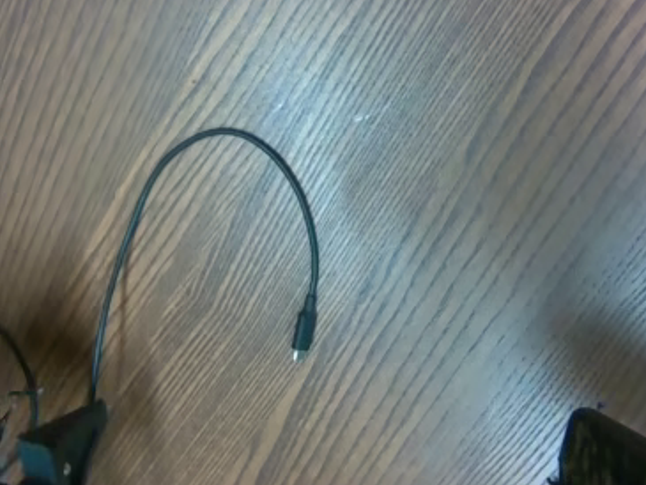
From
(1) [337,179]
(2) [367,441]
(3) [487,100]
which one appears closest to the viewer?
(3) [487,100]

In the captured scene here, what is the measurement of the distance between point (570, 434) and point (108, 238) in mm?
332

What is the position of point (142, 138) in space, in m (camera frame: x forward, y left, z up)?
(0.354, 0.114, 0.065)

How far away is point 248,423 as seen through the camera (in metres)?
0.383

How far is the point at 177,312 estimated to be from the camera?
374 millimetres

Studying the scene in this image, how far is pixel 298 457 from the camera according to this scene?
38.2cm

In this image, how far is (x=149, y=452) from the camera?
0.399 m

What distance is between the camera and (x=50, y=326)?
0.391m

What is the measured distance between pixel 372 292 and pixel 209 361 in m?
0.118

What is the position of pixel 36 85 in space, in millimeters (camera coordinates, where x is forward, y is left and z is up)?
(357, 186, 102)

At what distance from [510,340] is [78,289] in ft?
0.917

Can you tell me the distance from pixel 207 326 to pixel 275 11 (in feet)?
0.655

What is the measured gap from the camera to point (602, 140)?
0.317 metres

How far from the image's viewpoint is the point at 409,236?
34.2 cm

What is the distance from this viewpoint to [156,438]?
396 mm

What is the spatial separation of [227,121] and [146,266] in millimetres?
110

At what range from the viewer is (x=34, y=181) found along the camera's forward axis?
371mm

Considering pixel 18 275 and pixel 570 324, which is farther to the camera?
pixel 18 275

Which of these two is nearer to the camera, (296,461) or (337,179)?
(337,179)

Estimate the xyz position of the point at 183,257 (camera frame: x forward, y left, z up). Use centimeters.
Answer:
(36.6, 9.0, -1.0)

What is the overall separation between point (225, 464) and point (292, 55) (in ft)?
0.891

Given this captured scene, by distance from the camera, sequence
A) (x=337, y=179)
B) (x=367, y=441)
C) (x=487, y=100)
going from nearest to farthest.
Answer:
(x=487, y=100), (x=337, y=179), (x=367, y=441)

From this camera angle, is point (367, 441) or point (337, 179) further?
point (367, 441)
